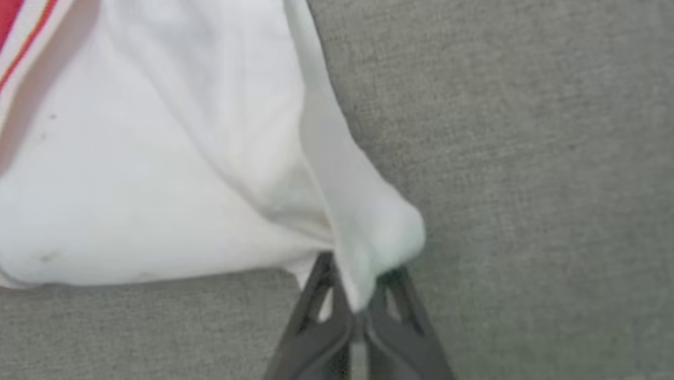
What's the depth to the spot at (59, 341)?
6 inches
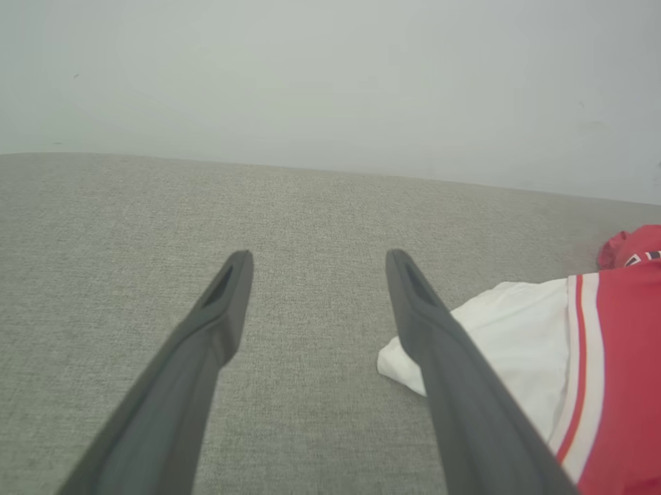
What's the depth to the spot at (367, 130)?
22 inches
